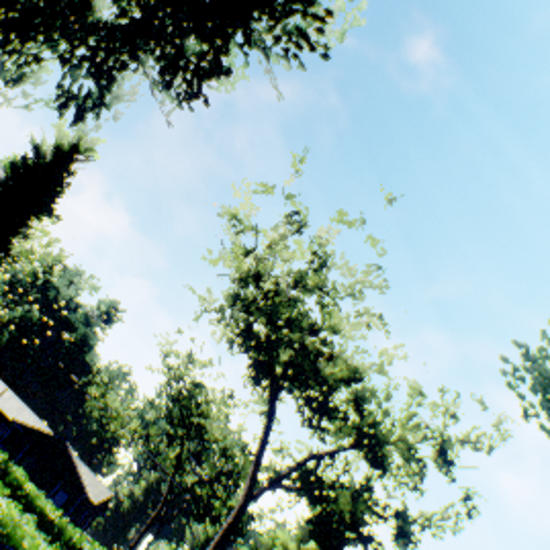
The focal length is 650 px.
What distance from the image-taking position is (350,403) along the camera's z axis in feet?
115

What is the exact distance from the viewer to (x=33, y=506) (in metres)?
41.1

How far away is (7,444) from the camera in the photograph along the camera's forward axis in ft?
231

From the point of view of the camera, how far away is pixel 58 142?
4280cm
